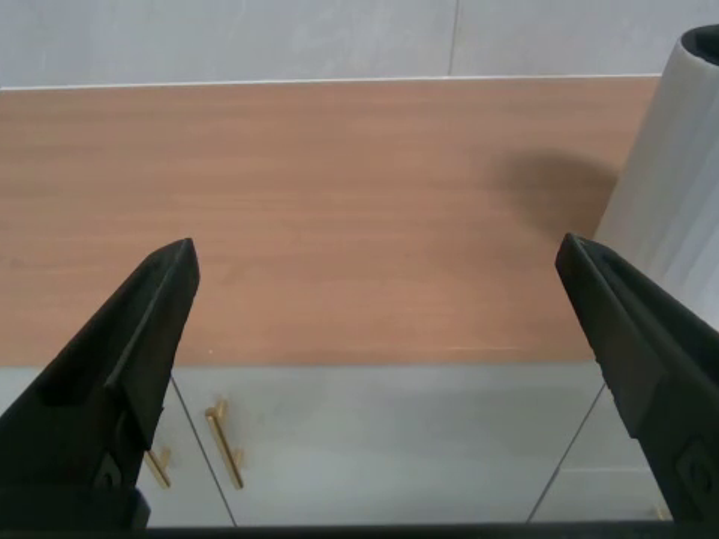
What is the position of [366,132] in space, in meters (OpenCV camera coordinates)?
(0.010, -0.194, 0.688)

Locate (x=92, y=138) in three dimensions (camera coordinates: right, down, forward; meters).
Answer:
(-0.380, -0.187, 0.675)

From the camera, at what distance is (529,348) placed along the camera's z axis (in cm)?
38.5

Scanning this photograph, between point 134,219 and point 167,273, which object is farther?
point 134,219

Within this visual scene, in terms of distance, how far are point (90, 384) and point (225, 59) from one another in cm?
84.8

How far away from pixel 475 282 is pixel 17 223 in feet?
1.60

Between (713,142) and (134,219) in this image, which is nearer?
(713,142)

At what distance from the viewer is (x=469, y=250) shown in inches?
18.91

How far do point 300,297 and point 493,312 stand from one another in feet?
0.55

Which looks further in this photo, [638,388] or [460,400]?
[460,400]

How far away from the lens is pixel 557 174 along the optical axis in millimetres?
600

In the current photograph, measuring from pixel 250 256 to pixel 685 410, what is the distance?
0.42 m

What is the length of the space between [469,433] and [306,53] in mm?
657

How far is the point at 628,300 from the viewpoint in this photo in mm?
100

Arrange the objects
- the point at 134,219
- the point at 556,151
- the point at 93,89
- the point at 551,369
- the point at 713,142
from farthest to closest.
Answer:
the point at 93,89 → the point at 556,151 → the point at 134,219 → the point at 551,369 → the point at 713,142

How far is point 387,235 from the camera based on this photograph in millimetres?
499

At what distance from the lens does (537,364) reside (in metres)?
0.39

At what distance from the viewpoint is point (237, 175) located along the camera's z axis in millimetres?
593

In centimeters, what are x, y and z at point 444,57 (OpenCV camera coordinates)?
(14.6, -36.5, 83.7)

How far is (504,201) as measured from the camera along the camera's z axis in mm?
551

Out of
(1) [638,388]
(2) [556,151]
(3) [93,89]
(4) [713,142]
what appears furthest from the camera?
(3) [93,89]

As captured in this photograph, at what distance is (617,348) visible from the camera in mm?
100

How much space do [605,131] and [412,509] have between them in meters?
0.60
